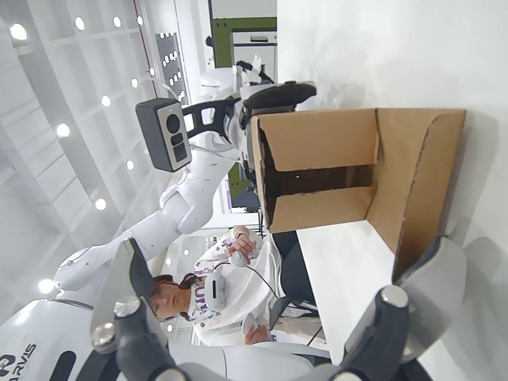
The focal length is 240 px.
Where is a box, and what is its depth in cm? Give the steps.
Pixel: (382, 166)
Opposite edges: (258, 192), (445, 194)
Apparent size = √((445 − 258)² + (194 − 192)²) = 187 px
Real size ≈ 10.8 cm
Depth = focal length × real size ÷ apparent size = 240 × 10.8 ÷ 187 = 13.9 cm
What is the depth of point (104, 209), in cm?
475.9
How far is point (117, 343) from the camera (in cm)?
7.3
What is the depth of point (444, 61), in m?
0.098
